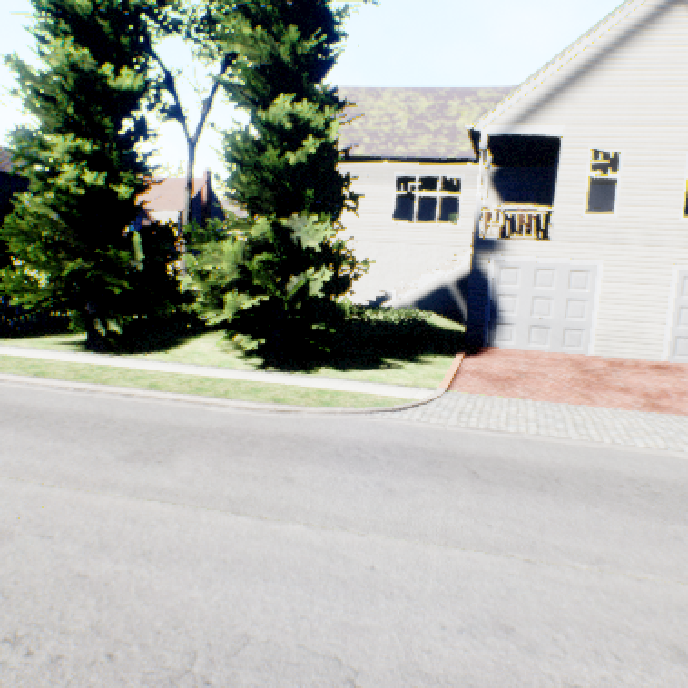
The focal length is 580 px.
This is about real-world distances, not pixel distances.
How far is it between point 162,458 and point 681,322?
15.8 metres

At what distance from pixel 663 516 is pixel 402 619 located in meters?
3.87

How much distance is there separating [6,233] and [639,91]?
1831 centimetres

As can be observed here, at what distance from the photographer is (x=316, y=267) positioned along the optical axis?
14858 millimetres

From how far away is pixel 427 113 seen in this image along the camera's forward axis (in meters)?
26.3

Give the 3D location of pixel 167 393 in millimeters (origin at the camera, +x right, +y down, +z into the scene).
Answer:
(-3319, 960, 11462)

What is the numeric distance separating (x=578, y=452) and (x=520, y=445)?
892mm

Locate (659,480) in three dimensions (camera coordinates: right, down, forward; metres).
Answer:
(4.38, 1.89, 7.63)

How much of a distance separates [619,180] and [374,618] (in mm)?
16731

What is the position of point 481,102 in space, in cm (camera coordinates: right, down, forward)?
(642, -1102, 2640)

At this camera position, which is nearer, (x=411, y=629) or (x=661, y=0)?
(x=411, y=629)

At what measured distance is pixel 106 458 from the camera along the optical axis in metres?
7.81

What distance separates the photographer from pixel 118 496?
257 inches

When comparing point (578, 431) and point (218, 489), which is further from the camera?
point (578, 431)

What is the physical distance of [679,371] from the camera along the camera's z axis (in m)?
16.0

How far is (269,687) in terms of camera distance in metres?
3.60

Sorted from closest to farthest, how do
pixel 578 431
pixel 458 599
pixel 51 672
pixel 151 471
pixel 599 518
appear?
pixel 51 672
pixel 458 599
pixel 599 518
pixel 151 471
pixel 578 431

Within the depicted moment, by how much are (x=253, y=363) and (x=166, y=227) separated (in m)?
5.09

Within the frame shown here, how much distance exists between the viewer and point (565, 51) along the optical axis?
1682 cm

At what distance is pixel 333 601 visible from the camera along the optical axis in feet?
14.9

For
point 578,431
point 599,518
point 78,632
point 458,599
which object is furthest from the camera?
point 578,431

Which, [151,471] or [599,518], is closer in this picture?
[599,518]

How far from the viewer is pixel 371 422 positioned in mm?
10192
